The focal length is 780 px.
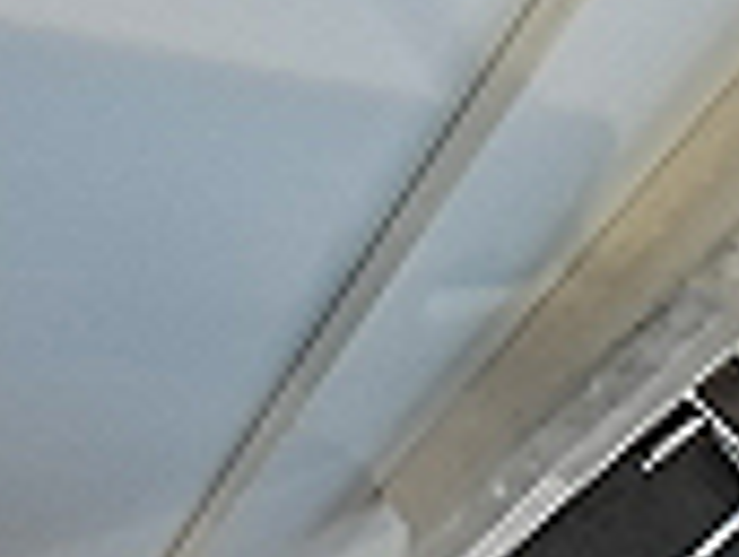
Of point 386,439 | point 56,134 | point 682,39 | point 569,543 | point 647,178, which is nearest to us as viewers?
point 56,134

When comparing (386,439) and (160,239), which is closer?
(160,239)

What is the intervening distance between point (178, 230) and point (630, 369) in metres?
0.11

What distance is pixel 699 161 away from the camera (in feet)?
0.53

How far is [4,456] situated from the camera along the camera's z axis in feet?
0.37

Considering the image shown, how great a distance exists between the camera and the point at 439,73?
4.17 inches

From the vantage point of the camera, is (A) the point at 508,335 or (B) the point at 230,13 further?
(A) the point at 508,335

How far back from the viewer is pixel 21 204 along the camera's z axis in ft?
0.26

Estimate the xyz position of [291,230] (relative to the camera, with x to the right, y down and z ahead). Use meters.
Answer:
(-0.011, -0.007, 0.113)

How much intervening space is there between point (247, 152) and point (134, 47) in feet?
0.07

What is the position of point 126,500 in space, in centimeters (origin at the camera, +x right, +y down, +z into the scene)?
(-4.8, 4.3, 14.9)

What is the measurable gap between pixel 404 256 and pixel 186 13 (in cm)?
7.0

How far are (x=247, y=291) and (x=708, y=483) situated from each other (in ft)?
7.24

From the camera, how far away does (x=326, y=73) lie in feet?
0.30

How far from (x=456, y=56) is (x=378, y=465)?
15.2 centimetres

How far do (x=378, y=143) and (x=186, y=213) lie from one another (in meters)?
0.03

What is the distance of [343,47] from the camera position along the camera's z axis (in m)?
0.09

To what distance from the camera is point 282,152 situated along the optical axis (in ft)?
0.32

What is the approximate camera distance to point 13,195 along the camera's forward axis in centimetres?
7.9

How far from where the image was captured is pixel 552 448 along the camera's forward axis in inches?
7.40

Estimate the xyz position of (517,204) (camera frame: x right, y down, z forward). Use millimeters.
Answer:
(28, -14, 148)

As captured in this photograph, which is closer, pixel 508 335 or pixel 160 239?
pixel 160 239

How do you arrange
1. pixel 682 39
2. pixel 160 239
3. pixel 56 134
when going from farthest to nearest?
pixel 682 39
pixel 160 239
pixel 56 134
